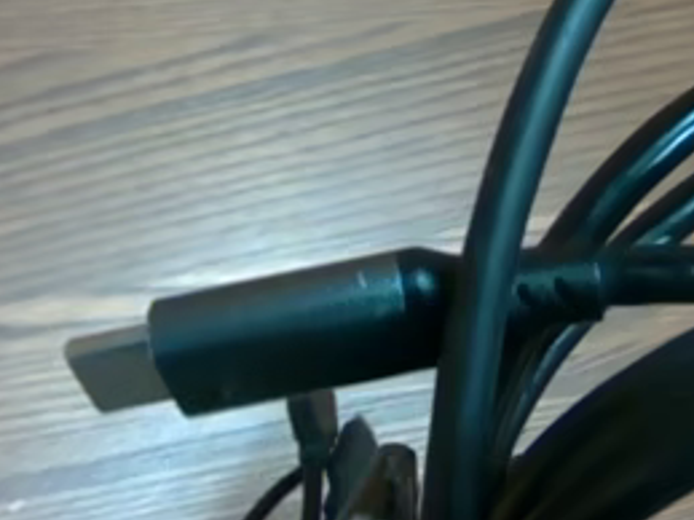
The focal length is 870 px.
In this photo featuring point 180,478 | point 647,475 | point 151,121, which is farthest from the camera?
point 151,121

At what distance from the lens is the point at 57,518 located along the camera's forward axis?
1.267 ft

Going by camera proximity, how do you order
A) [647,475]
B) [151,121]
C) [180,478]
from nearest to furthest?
[647,475], [180,478], [151,121]

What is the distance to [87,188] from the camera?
420mm

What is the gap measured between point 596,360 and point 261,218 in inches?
7.03

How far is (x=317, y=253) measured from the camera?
1.393ft

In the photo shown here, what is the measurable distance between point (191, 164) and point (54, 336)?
3.82 inches

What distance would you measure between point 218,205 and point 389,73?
112 millimetres

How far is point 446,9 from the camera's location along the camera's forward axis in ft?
1.528

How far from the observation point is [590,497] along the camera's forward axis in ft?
0.248

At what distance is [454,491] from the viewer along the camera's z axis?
8.1cm

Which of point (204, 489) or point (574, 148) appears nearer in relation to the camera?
point (204, 489)

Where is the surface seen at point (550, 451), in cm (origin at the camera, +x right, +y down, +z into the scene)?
(1.9, 1.8, 8.0)

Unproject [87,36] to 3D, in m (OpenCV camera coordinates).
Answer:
(-0.125, -0.110, 0.439)

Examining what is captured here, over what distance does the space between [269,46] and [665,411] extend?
15.74 inches

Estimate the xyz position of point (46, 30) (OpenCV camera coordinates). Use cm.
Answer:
(-14.3, -11.1, 43.8)

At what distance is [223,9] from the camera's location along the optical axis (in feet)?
1.478

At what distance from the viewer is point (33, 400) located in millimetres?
396

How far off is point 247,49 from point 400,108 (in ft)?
0.271

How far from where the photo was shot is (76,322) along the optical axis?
40.5cm

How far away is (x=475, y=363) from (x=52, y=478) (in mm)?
343

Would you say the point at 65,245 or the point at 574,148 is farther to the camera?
the point at 574,148

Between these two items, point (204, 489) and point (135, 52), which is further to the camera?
point (135, 52)
